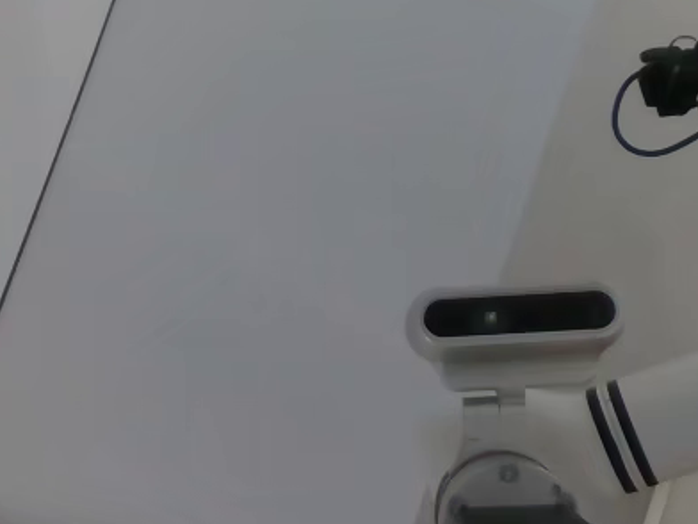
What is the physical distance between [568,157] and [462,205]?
3.203 ft

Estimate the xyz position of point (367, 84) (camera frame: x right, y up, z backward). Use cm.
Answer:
(1.6, 15.1, -92.0)

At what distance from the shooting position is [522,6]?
0.924 metres

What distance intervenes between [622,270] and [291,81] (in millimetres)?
1022

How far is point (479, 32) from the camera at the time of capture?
923 millimetres

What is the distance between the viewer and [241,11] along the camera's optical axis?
3.023 feet

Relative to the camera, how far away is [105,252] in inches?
35.70

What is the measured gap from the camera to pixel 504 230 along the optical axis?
918mm

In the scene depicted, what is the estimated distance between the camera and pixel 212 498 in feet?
2.945

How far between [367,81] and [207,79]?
13.7 centimetres

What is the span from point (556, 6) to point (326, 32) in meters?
0.198

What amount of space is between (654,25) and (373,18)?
3.526 ft

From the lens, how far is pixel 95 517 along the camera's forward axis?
893 millimetres

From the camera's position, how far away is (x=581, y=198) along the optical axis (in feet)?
5.997

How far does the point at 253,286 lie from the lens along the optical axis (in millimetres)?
909

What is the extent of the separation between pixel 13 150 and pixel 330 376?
0.312 m

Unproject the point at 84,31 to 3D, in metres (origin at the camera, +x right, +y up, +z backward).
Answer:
(-0.217, 0.190, -0.886)

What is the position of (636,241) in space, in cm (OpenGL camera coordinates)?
(47.5, 3.4, -179.9)
